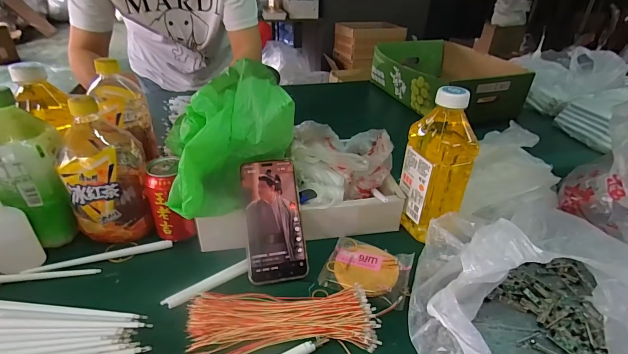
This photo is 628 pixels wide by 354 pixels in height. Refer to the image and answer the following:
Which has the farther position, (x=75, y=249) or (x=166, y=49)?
(x=166, y=49)

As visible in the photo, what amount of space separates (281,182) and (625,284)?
0.42 metres

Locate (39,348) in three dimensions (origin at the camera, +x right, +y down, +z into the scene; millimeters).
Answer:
(-278, 174, 354)

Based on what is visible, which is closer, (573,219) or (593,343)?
(593,343)

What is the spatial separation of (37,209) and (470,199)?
62.5cm

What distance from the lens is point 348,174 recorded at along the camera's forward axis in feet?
1.76

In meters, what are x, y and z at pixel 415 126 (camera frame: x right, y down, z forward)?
(0.146, -0.072, 0.504)

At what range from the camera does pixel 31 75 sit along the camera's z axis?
0.49m

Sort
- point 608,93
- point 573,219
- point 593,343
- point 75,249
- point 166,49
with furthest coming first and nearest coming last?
point 166,49 → point 608,93 → point 75,249 → point 573,219 → point 593,343

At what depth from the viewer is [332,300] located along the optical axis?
412mm

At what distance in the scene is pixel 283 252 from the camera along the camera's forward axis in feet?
1.52

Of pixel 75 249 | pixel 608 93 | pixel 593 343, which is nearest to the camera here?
pixel 593 343

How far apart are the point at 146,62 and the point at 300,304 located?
1053 mm

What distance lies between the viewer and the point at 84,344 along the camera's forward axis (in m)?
0.36

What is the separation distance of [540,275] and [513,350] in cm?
13.9

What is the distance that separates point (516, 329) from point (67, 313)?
526 millimetres

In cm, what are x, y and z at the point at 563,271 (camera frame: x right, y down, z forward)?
(34.3, 13.0, 48.1)

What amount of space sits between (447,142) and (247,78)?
0.27 m

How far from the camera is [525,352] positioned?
0.39 m

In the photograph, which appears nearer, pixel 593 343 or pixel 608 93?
pixel 593 343

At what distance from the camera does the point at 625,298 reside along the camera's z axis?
0.38 metres

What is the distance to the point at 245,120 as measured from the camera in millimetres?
409

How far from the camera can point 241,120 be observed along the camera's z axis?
1.336 ft
